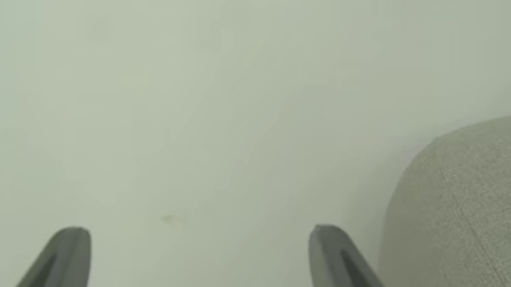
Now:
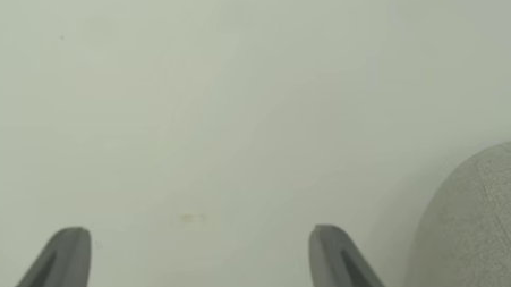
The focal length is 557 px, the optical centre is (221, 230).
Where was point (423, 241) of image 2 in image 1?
[390, 225]
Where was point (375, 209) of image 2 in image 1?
[348, 199]
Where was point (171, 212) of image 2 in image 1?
[150, 216]
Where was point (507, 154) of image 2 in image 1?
[461, 138]
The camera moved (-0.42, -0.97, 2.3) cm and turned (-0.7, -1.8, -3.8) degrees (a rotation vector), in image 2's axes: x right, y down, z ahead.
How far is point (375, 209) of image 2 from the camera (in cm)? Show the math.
Match in image 1: (348, 199)
Lens distortion: small
With the camera's turn undone = (348, 199) rotated by (0.7, 1.8, 3.8) degrees = (369, 201)
Shift in y = 201 - 209 = -8 px, too small to triangulate
Depth by eye ≈ 61.4 cm
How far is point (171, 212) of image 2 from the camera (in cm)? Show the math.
Match in image 1: (150, 216)
Lens distortion: small
With the camera's turn undone = (150, 216) rotated by (0.7, 1.8, 3.8) degrees = (169, 205)
Shift in y = 205 - 212 = -7 px, too small to triangulate
Depth by eye ≈ 66.4 cm
